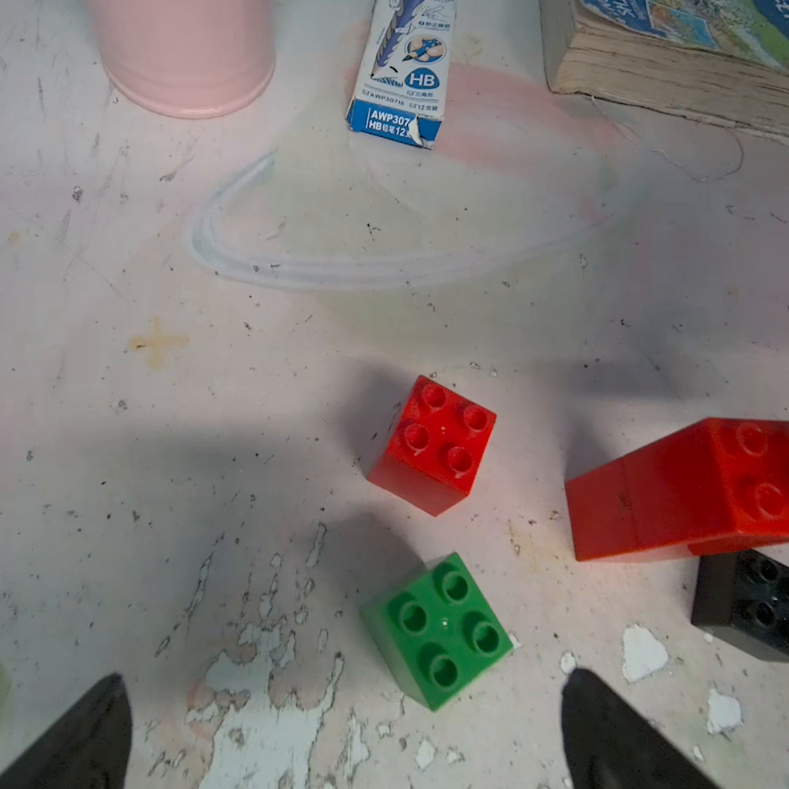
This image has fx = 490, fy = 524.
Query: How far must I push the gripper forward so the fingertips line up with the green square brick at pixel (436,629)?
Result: 4.2 cm
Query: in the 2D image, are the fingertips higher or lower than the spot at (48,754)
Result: higher
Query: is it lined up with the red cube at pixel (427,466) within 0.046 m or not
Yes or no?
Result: yes
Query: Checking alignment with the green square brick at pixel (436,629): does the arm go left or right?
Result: right
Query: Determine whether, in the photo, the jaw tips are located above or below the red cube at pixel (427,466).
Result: below
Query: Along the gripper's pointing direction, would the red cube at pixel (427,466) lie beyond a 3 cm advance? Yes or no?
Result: yes
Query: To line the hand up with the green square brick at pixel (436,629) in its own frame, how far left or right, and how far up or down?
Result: right: 2.8 cm, down: 3.8 cm
